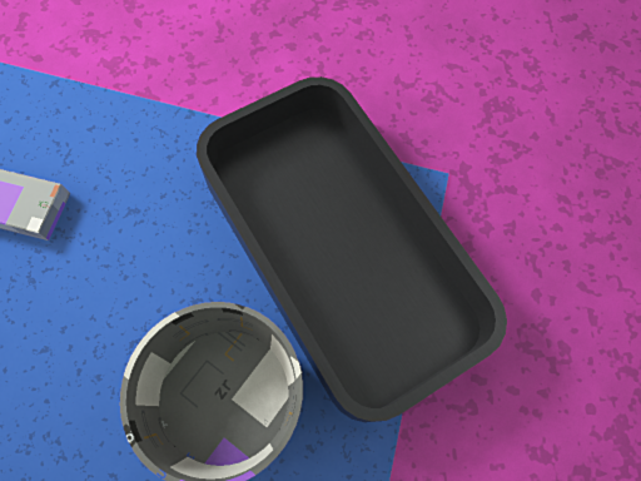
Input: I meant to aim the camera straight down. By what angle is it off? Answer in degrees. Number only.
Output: 20
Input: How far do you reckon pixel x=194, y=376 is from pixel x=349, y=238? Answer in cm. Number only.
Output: 14.4
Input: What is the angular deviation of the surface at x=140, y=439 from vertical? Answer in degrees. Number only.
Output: 5
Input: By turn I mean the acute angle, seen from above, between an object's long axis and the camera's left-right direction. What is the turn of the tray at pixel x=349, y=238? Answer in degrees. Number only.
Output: 59
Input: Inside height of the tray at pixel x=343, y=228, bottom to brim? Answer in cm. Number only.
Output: 3.1
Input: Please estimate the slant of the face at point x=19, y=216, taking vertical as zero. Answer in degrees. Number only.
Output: 90
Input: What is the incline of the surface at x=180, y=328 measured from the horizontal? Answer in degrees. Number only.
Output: 84
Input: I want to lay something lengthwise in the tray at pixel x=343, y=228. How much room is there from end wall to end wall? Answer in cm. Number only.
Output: 22.2
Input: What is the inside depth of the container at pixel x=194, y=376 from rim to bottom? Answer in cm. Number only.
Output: 5.0
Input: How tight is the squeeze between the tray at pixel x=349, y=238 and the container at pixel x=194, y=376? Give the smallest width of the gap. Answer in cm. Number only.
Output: 0.9
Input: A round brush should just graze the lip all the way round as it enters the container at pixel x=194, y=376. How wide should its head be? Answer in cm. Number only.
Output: 9.5
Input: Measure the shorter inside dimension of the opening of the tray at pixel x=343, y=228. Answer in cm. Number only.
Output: 11.0
